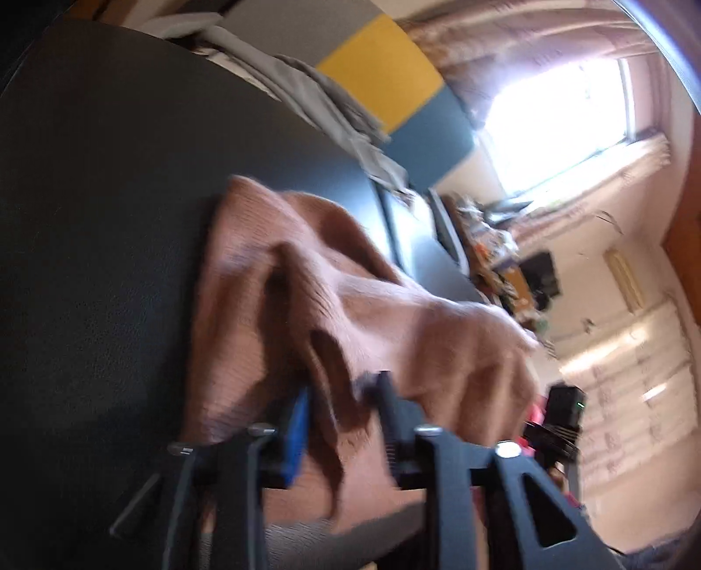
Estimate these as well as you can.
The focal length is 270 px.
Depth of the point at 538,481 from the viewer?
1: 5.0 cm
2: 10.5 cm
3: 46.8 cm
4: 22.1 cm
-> 1
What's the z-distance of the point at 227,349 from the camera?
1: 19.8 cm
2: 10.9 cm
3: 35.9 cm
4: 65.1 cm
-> 2
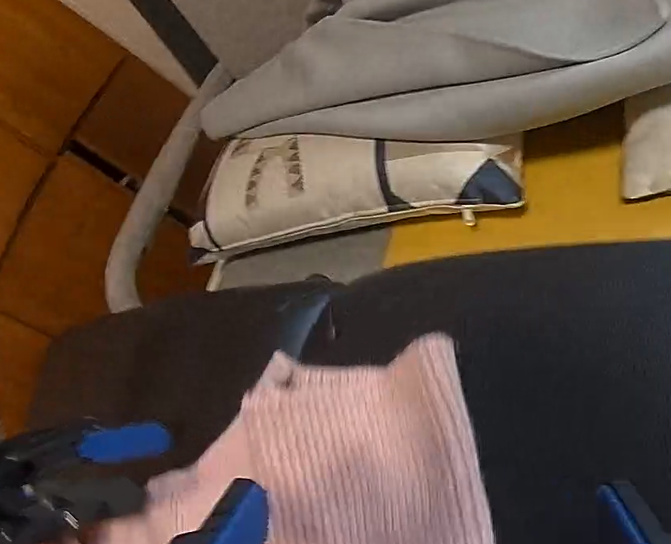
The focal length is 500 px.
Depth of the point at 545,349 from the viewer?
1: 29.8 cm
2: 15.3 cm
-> 2
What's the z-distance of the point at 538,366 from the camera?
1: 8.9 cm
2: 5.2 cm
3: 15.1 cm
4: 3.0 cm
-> 3
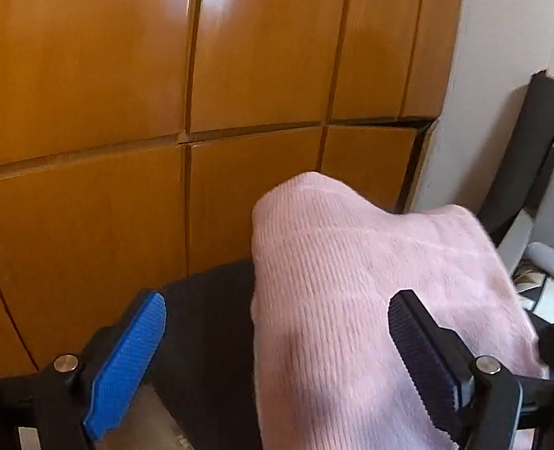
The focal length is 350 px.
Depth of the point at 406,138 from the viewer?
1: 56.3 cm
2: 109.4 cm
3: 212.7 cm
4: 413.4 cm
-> 2
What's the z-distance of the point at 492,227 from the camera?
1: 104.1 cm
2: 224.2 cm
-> 1
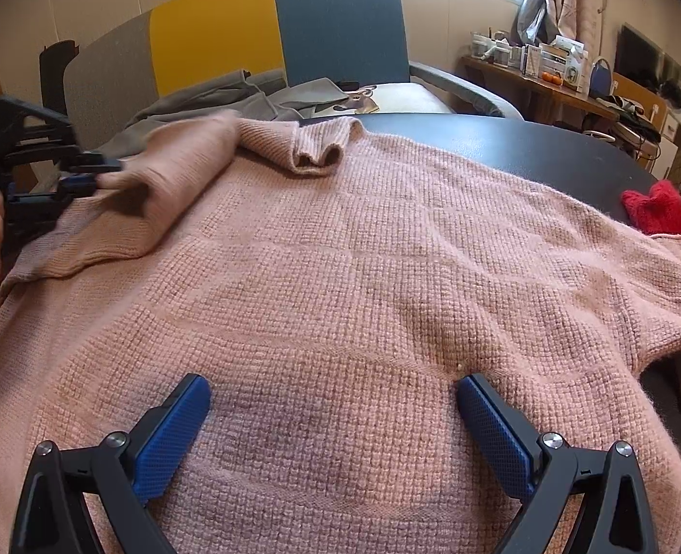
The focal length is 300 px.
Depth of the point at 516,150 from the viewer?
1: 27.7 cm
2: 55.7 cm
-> 1
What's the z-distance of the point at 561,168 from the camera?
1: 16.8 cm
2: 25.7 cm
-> 2
